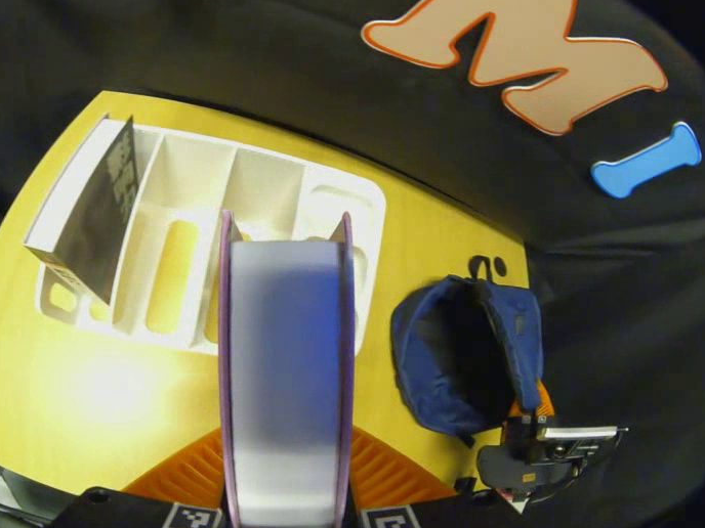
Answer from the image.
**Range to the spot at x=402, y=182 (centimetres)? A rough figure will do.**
69 centimetres

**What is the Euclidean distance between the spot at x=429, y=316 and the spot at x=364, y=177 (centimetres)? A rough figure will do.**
32 centimetres

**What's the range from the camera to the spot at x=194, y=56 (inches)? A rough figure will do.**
12 inches

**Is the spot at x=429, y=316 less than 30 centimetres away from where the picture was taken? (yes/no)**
no

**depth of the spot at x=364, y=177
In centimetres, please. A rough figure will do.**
63 centimetres

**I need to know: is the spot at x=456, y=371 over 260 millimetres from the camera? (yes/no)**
yes

